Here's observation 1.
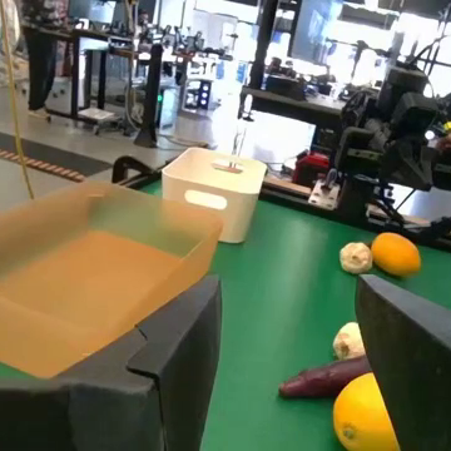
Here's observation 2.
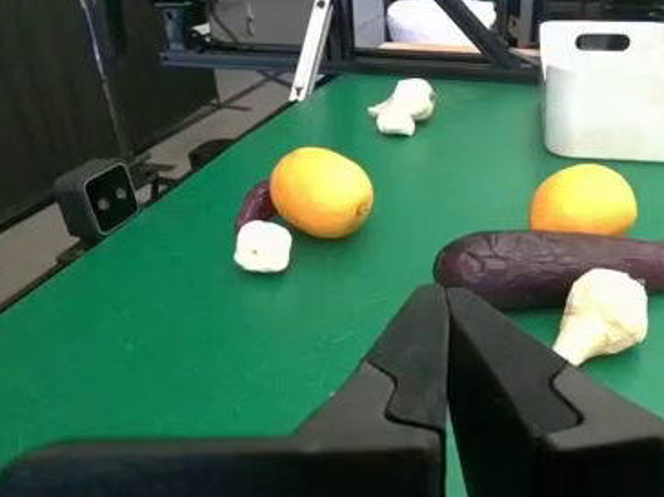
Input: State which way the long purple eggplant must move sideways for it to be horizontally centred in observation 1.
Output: Left
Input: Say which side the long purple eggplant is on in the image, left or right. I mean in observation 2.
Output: Right
